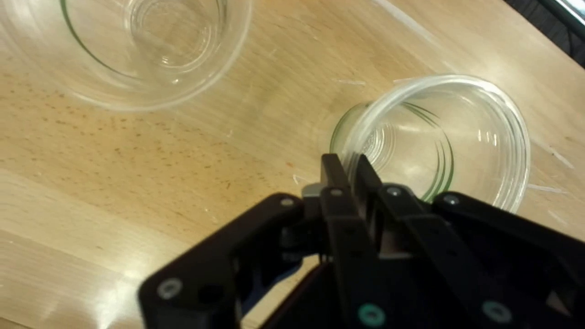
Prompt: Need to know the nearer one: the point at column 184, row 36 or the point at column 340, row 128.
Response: point at column 184, row 36

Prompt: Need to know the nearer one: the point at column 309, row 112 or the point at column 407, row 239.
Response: point at column 407, row 239

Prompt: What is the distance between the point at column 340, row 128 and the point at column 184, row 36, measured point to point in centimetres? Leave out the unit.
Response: 13.1

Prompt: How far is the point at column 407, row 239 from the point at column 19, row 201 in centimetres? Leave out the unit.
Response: 26.2

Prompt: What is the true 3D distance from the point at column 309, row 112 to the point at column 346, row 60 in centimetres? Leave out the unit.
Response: 4.8

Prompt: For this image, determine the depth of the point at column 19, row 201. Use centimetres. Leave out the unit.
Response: 23.4

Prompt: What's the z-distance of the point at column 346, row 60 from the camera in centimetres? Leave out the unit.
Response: 25.4

